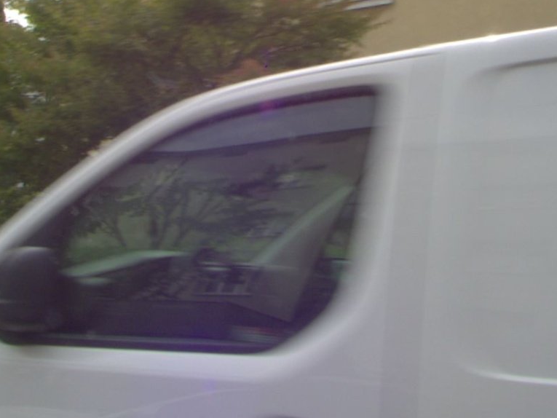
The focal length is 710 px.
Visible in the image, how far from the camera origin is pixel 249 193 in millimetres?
1652

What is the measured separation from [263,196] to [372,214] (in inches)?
9.8

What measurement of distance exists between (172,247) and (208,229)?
0.16 metres

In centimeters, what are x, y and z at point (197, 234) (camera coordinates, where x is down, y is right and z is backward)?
(6, -20, -169)

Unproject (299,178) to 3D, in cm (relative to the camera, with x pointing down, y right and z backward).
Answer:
(-7, 4, -156)

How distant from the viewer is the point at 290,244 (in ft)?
10.7

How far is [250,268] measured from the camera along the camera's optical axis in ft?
10.9

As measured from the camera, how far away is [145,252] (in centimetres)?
188

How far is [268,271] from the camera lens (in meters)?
3.32

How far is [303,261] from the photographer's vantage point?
10.7ft

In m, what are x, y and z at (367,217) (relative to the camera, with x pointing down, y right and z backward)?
(0.02, 0.17, -1.42)

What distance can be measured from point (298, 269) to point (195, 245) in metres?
1.48

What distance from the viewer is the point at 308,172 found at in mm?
1561

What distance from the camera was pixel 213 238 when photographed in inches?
65.0

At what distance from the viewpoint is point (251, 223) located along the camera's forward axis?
5.28 ft
